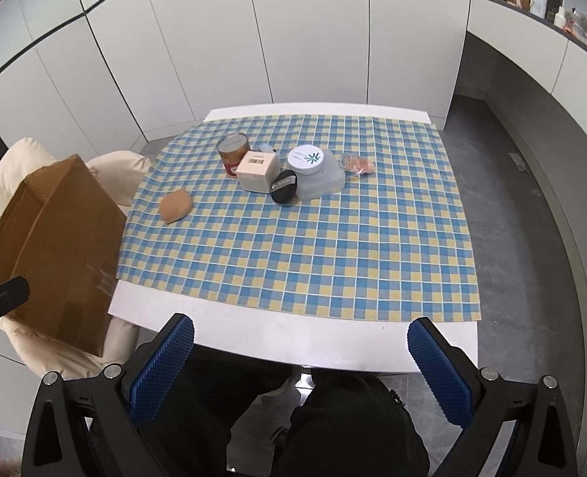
<question>What's the distance from my viewpoint to the white round lid @ (x=306, y=158) in mm?</question>
<answer>About 381 millimetres.</answer>
<question>What's the distance from my viewpoint to the round black compact @ (x=284, y=186) in mm?</question>
<answer>About 373 millimetres.</answer>
<question>What's the distance from my viewpoint to the silver lid @ (x=233, y=142) in mm?</question>
<answer>About 406 millimetres.</answer>
<question>What's the distance from my viewpoint to the barcode label @ (x=256, y=162) in mm?</question>
<answer>About 388 millimetres.</answer>
<question>What's the distance from my viewpoint to the white rectangular table @ (x=298, y=335) in mm?</question>
<answer>About 289 millimetres.</answer>
<question>What's the distance from my viewpoint to the spot at (x=236, y=195) in mm?</question>
<answer>About 416 millimetres.</answer>
<question>Looking at this photo, what's the depth of the blue-and-yellow checked tablecloth @ (x=340, y=248) in mm?</question>
<answer>About 342 millimetres.</answer>
